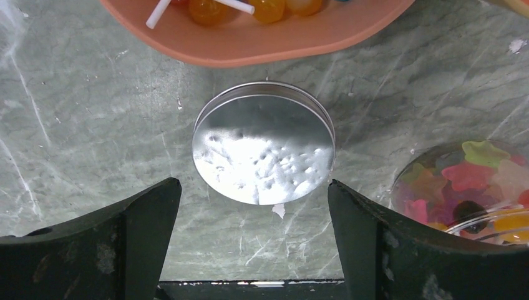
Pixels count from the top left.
A grasp on the round lid near (263, 142) requires a jaw opening of about 79 mm.
The camera sees the round lid near (263, 142) at a depth of 149 mm.
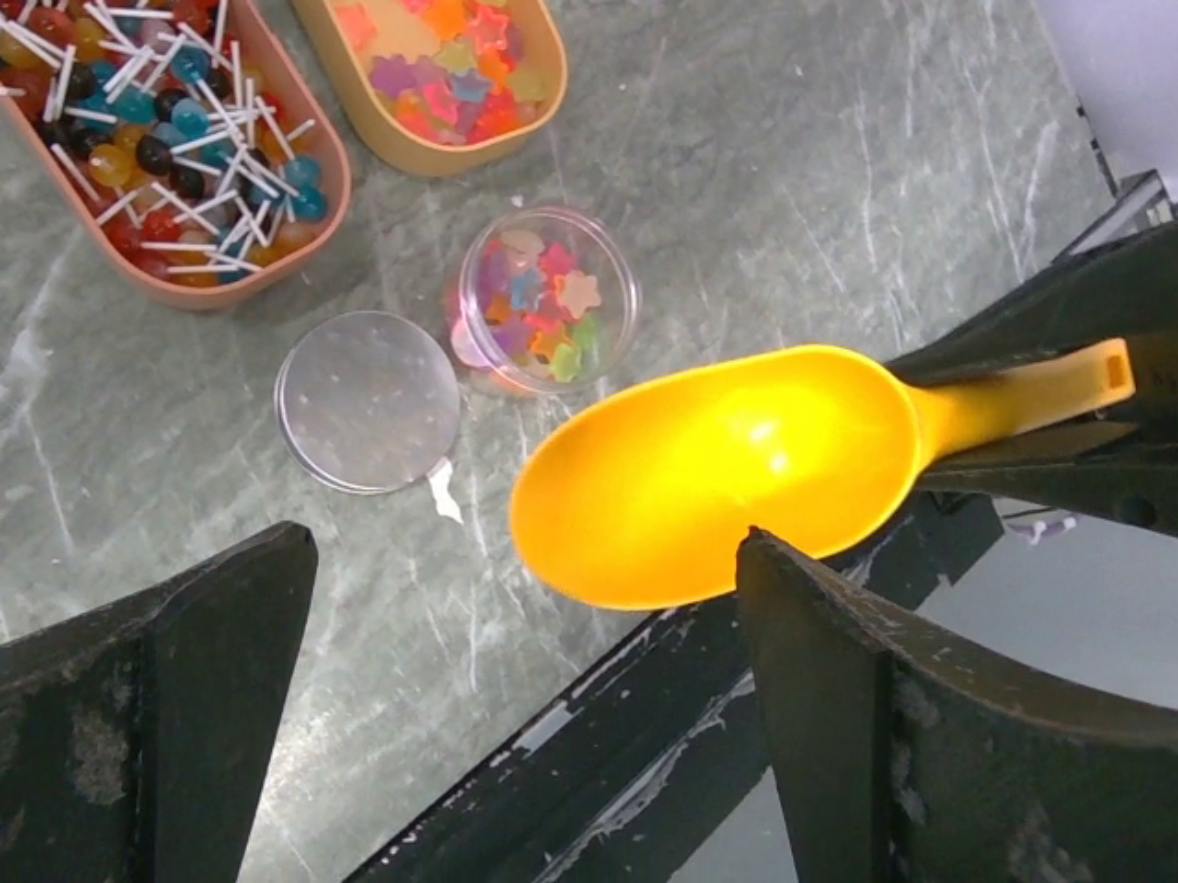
The camera sees the oval tray near (337, 175) at a depth of 335 mm.
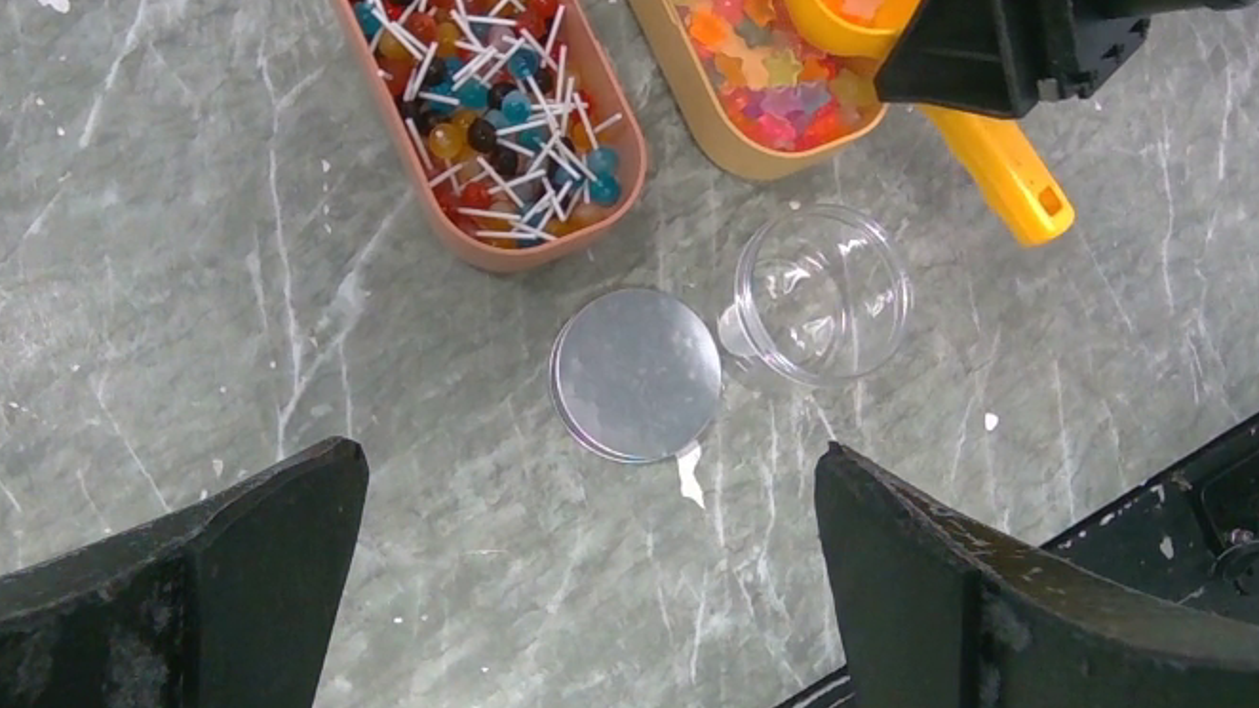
The camera sees the round white lid near (636, 373) at a depth of 399 mm.
